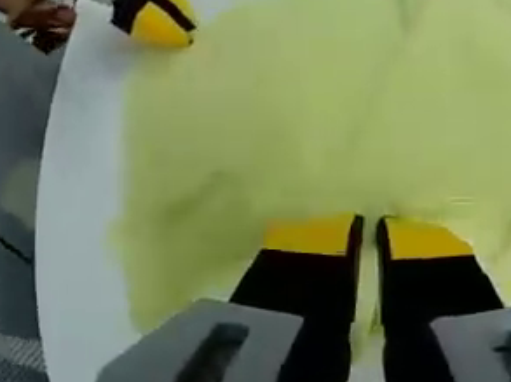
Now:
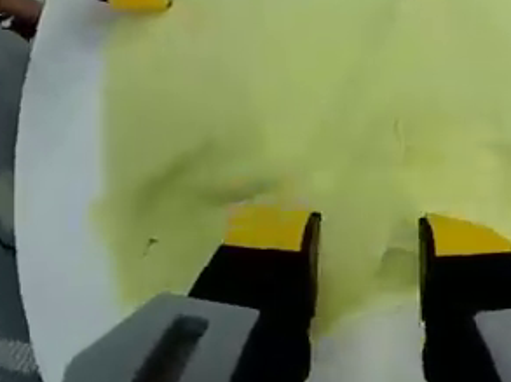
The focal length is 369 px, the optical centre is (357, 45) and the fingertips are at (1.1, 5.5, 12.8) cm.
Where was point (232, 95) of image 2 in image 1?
[245, 132]
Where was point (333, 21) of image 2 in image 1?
[343, 66]
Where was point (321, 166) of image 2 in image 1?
[325, 207]
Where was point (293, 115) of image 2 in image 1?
[301, 156]
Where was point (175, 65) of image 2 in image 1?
[193, 100]
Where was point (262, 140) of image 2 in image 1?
[273, 174]
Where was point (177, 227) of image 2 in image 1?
[187, 254]
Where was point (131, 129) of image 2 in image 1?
[150, 159]
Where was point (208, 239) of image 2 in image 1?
[225, 265]
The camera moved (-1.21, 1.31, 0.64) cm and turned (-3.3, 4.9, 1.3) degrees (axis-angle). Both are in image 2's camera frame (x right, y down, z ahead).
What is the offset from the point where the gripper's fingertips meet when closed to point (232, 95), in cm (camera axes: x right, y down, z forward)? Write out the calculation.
Same point in image 1: (245, 132)
Lens distortion: too large to triangulate
Depth by eye ≈ 19.4 cm
Right of the camera ≈ -6.9 cm
Down from the camera ≈ 2.7 cm
Offset = (right, down, depth) − fingertips = (-6.9, 2.7, 19.4) − (1.1, 5.5, 12.8) = (-8.0, -2.8, 6.6) cm
Between the fingers? no
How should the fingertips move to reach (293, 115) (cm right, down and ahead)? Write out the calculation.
Same point in image 1: (301, 156)
Lens distortion: too large to triangulate
Depth by eye ≈ 18.1 cm
Right of the camera = (x − centre x) × depth / focal length = (293 − 357) × 18.1 / 369 = -3.1 cm
Down from the camera = (y − centre y) × depth / focal length = (115 − 45) × 18.1 / 369 = 3.4 cm
Offset = (right, down, depth) − fingertips = (-3.1, 3.4, 18.1) − (1.1, 5.5, 12.8) = (-4.2, -2.1, 5.3) cm
Between the fingers? no
